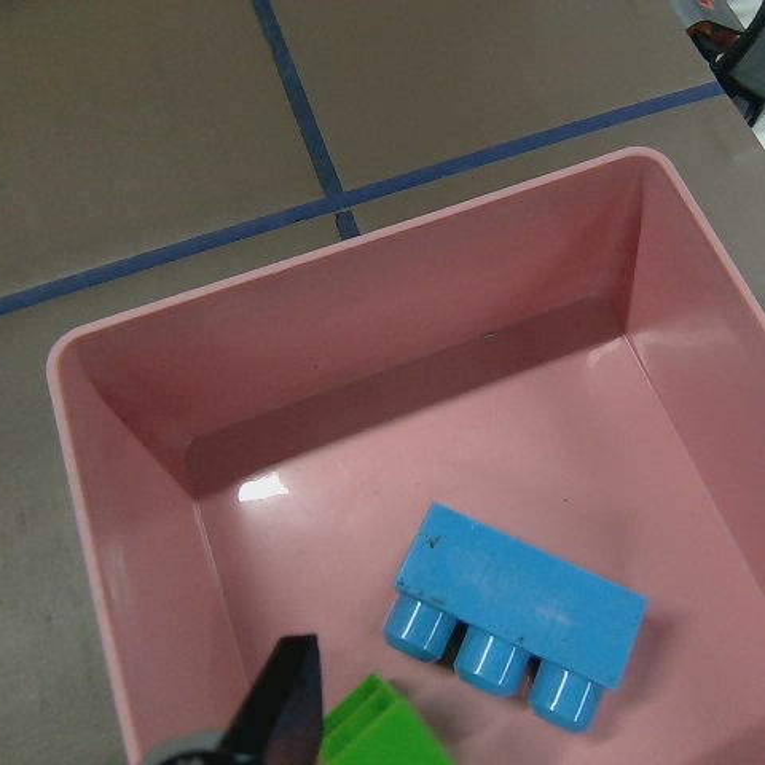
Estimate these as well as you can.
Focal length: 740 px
1. Determine whether the gripper is lined up with the blue block to a tolerance of 0.027 m. (yes/no)
No
2. In the direction the gripper is pointing, how far off is the blue block?
0.127 m
